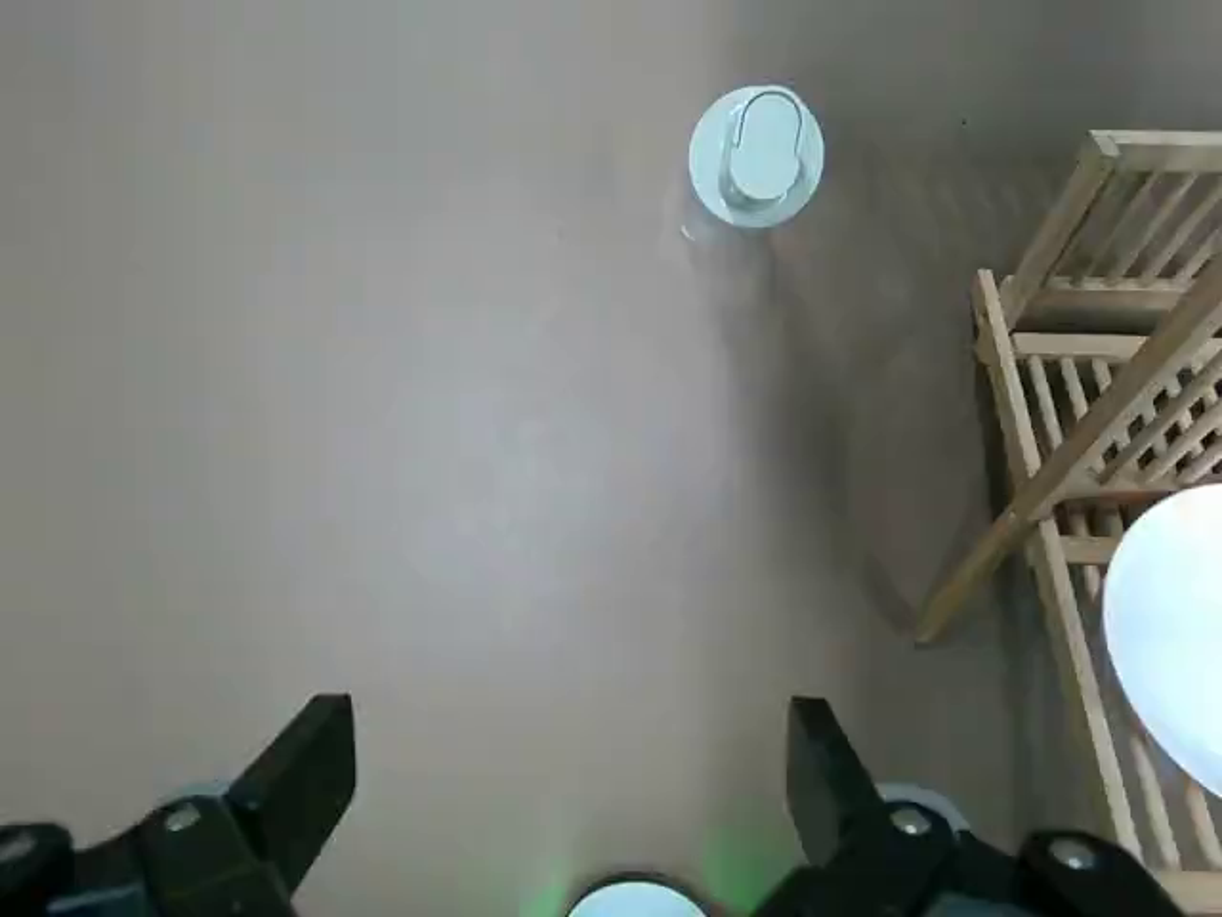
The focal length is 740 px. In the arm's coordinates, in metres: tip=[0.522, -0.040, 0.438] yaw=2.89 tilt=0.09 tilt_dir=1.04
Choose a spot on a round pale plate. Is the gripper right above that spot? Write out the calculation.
Round pale plate: pixel (1165, 574)
Spot straight below the gripper: (627, 411)
Error right in the image ≈ 0.313 m
Error up in the image ≈ -0.070 m
Image right, in the arm's axes = (cos(yaw), sin(yaw)) = (cos(2.89), sin(2.89)) = (-0.969, 0.249)
Image up, in the arm's axes = (-sin(yaw), cos(yaw)) = (-0.249, -0.969)
Move = error right * image right + error up * image up = 0.313 * (-0.969, 0.249) + (-0.070) * (-0.249, -0.969) = (-0.286, 0.146) m
Goal = tip + move = (0.522, -0.040) + (-0.286, 0.146) = (0.236, 0.106) m
Length of the move = sqrt((-0.286)^2 + 0.146^2) = 0.321 m
Lined up (within 0.02 m)? 0.321 >= 0.02, so no
